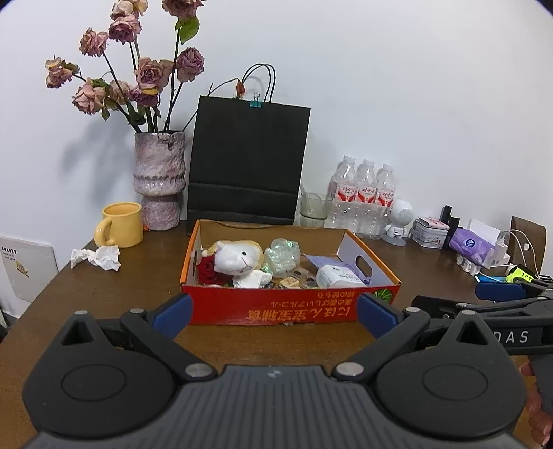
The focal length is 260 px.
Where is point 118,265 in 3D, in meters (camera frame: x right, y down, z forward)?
(-0.294, 0.064, 0.419)

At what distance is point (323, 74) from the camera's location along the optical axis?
0.59 m

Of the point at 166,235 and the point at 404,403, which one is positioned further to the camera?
the point at 166,235

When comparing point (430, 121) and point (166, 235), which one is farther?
point (430, 121)

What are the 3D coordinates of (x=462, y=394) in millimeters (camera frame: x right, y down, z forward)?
(44, 39, 39)

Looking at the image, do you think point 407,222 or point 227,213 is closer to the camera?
point 227,213

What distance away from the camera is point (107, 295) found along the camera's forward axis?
349mm

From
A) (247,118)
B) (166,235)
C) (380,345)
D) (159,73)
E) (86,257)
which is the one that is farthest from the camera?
(166,235)

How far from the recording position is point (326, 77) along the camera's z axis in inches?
23.30

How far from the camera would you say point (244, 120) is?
1.739 feet

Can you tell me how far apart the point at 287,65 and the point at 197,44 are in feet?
0.81

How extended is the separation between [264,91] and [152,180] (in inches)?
14.01

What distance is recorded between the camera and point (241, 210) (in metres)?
0.60

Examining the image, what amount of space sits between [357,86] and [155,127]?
1.741ft

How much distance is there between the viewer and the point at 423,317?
0.277 ft

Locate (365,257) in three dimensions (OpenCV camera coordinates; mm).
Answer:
(177, 51, 483)

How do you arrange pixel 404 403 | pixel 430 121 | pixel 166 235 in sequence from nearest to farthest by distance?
pixel 404 403
pixel 166 235
pixel 430 121

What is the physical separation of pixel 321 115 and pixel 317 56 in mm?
170

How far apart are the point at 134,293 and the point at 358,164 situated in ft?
2.10

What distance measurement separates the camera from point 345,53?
56.3cm

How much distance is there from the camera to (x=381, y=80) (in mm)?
599

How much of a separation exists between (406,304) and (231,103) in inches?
21.87

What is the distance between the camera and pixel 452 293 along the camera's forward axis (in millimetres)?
485
